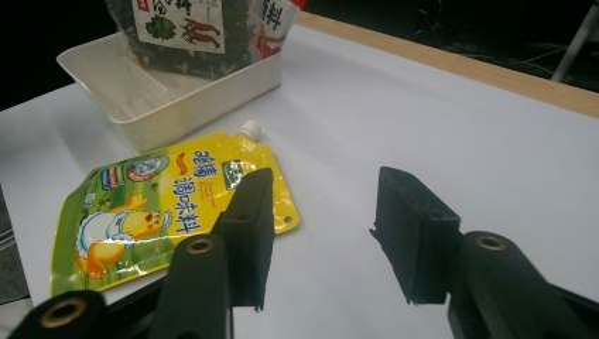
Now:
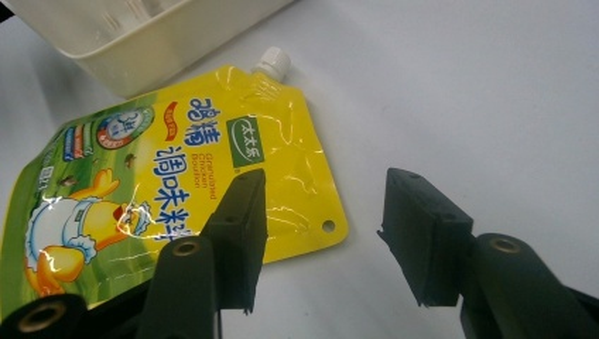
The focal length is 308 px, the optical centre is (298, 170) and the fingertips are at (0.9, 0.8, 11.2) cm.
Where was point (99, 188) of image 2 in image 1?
[133, 204]
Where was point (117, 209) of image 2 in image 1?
[148, 215]
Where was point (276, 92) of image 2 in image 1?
[253, 147]
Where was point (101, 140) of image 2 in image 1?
[130, 176]
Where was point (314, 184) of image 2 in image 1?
[278, 197]
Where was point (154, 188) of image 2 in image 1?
[174, 202]
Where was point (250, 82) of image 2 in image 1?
[235, 141]
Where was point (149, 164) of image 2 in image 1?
[169, 188]
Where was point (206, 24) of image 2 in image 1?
[206, 106]
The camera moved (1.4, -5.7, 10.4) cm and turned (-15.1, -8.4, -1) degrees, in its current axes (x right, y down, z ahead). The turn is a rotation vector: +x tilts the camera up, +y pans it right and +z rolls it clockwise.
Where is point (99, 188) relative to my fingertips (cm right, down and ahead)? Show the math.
In image 1: (133, 204)
Lens distortion: small
Corrected for the turn = (133, 204) rotated by (15.1, 8.4, 1) degrees = (187, 120)
Disparity in x = 187 - 99 = 88 px
Pixels from centre = 187 - 298 = -111 px
Depth = (focal length · move right - pixels from centre · move ahead) / disparity = (308 · 1.4 - (-111) · 10.4) / 88 = (431.2 - (-1154.4)) / 88 = 1585.6 / 88 = 18.0 cm
Right of the camera = (x - centre x) · depth / focal length = (99 - 298) · 18.0 / 308 = -11.6 cm
Down from the camera = (y - centre y) · depth / focal length = (188 - 170) · 18.0 / 308 = 1.1 cm
From the fingertips = (right, down, depth) - fingertips = (-11.6, 1.1, 18.0) - (0.9, 0.8, 11.2) = (-12.5, 0.3, 6.8) cm
Would the fingertips close on that exact spot? no
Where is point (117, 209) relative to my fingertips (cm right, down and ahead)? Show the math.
In image 1: (148, 215)
Lens distortion: small
Corrected for the turn = (148, 215) rotated by (15.1, 8.4, 1) degrees = (201, 131)
Disparity in x = 201 - 117 = 84 px
Pixels from centre = 201 - 298 = -97 px
Depth = (focal length · move right - pixels from centre · move ahead) / disparity = (308 · 1.4 - (-97) · 10.4) / 84 = (431.2 - (-1008.8)) / 84 = 1440 / 84 = 17.1 cm
Right of the camera = (x - centre x) · depth / focal length = (117 - 298) · 17.1 / 308 = -10.0 cm
Down from the camera = (y - centre y) · depth / focal length = (209 - 170) · 17.1 / 308 = 2.2 cm
From the fingertips = (right, down, depth) - fingertips = (-10.0, 2.2, 17.1) - (0.9, 0.8, 11.2) = (-10.9, 1.4, 5.9) cm
Would the fingertips close on that exact spot? no
